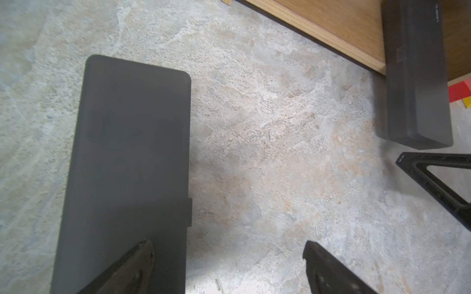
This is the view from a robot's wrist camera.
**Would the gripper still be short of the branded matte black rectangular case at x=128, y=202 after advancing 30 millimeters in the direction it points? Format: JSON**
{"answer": false}

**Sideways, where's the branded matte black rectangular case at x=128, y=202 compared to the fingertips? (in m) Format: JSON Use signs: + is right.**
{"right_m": -0.062}

